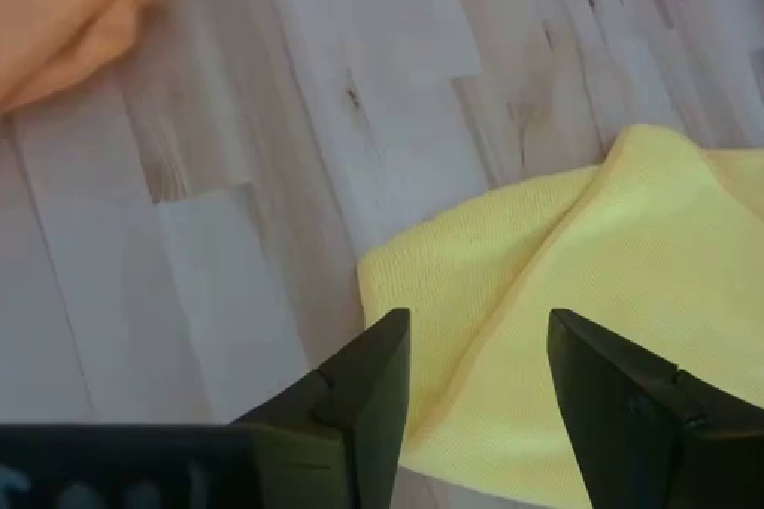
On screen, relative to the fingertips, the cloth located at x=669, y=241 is higher.
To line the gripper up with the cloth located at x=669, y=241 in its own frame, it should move 11.5 cm right and 3.5 cm down.
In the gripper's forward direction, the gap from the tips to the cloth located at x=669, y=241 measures 15.0 cm.
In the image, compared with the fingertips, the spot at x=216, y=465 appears lower.
